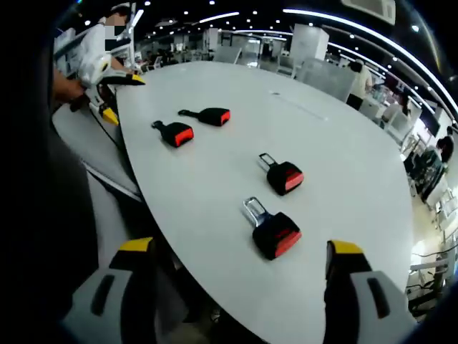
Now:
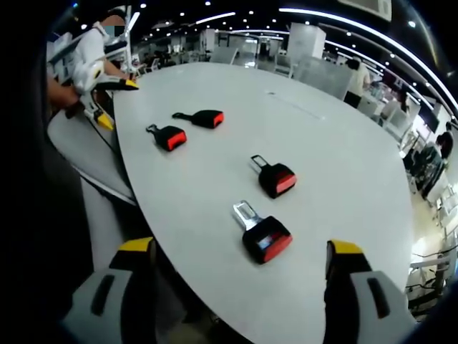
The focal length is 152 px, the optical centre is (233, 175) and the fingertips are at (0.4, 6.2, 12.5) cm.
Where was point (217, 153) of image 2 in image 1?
[224, 151]
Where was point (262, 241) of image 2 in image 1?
[273, 237]
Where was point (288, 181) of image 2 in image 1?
[296, 179]
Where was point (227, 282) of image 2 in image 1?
[237, 278]
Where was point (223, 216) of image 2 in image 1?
[232, 213]
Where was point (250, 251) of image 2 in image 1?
[259, 247]
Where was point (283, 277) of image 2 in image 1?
[291, 273]
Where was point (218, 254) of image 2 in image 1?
[228, 251]
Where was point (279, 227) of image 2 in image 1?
[289, 223]
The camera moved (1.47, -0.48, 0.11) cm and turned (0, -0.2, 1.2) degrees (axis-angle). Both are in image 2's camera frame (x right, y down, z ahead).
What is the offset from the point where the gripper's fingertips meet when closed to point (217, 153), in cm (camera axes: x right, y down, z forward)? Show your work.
In image 1: (224, 151)
Lens distortion: small
Corrected for the turn = (224, 151) rotated by (0, 0.2, -1.2) degrees = (224, 151)
Parallax in x = 224 - 217 = 7 px, too small to triangulate
Depth by eye ≈ 29.7 cm
Right of the camera ≈ -3.3 cm
Down from the camera ≈ -4.2 cm
Offset = (right, down, depth) - fingertips = (-3.3, -4.2, 29.7) - (0.4, 6.2, 12.5) = (-3.7, -10.4, 17.2) cm
If I closed now, would that point be between the fingertips? no
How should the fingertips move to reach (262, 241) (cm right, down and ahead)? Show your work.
In image 1: (273, 237)
Lens distortion: too large to triangulate
Depth by eye ≈ 16.0 cm
Right of the camera ≈ 3.3 cm
Down from the camera ≈ 7.7 cm
Offset = (right, down, depth) - fingertips = (3.3, 7.7, 16.0) - (0.4, 6.2, 12.5) = (2.9, 1.5, 3.5) cm
If I closed now, would that point be between the fingertips? no
